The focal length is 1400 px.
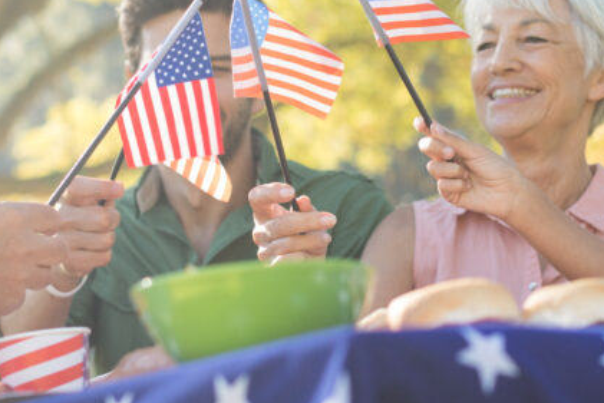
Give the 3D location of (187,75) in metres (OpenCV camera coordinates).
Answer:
(-0.21, -0.24, 2.64)

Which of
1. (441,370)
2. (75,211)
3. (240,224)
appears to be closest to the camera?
(441,370)

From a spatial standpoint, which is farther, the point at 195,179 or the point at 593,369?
the point at 195,179

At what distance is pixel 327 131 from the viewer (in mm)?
13752

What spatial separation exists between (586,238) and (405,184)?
865cm

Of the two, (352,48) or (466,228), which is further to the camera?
(352,48)

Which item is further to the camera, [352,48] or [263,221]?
[352,48]

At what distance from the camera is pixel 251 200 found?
8.65ft

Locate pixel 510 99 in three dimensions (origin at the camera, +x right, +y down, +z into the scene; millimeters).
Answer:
(478, -234, 3196)

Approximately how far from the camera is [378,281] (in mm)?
3059

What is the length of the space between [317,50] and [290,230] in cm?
51

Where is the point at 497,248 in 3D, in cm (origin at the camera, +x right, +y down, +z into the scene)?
(44, 11, 314)

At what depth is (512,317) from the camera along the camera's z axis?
1607 millimetres

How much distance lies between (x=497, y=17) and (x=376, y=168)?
1167 centimetres

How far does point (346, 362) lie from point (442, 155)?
1314mm

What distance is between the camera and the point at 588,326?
1616mm

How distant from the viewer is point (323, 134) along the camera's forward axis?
13819mm

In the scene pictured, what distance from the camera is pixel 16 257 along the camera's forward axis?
206cm

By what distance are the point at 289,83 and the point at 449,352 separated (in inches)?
63.5

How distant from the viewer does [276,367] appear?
51.5 inches

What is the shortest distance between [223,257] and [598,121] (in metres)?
1.01

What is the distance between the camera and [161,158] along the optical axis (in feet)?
8.77

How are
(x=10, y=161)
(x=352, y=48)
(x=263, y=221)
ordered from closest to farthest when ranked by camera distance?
(x=263, y=221) < (x=352, y=48) < (x=10, y=161)
